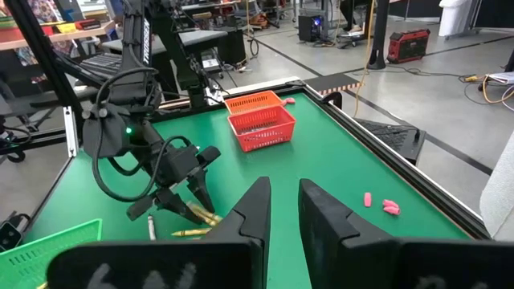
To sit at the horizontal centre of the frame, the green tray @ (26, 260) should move right.
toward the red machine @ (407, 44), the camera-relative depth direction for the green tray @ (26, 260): farther
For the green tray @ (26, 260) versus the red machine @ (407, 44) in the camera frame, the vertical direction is down.
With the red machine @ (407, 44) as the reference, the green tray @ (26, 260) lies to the left in the picture.
